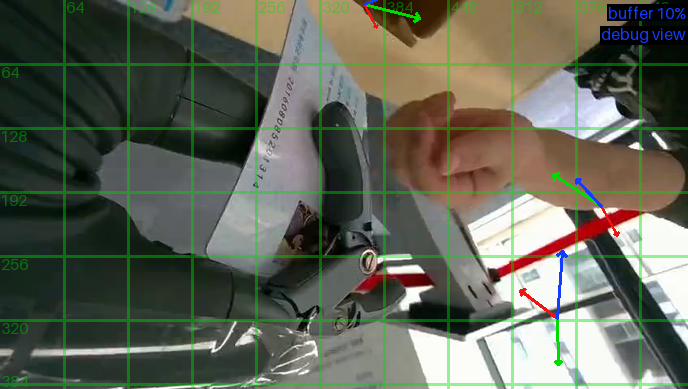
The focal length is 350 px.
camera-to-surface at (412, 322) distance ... 100.4 centimeters
